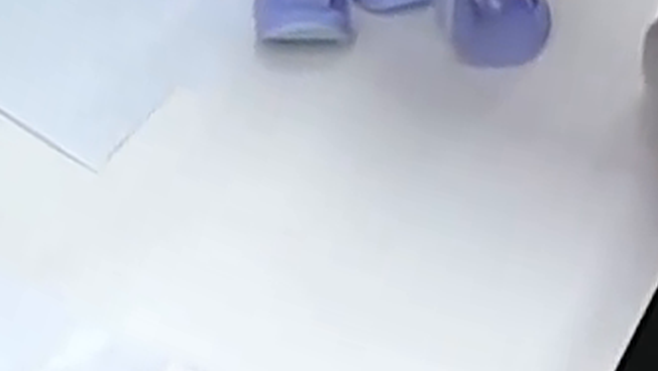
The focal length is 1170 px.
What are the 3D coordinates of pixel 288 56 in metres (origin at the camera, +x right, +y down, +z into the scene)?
(-0.013, -0.041, 0.375)

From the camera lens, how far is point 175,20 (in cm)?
38.3

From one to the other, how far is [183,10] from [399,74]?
0.075 meters

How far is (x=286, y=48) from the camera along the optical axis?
37.3cm

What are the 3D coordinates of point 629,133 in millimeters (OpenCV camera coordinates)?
(93, -16, 369)

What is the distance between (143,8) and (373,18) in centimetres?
7.6

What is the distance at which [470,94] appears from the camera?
380mm

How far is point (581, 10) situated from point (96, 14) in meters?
0.162

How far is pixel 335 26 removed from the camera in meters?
0.367

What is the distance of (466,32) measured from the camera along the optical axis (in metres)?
0.373

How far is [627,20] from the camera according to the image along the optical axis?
1.295ft

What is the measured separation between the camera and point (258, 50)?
374 millimetres

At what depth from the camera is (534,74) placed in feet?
1.239

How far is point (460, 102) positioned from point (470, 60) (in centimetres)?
1.4

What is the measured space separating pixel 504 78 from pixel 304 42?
6.5cm

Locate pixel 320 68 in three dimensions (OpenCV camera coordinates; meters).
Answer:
(-0.003, -0.038, 0.376)

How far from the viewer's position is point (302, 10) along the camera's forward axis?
1.194 ft
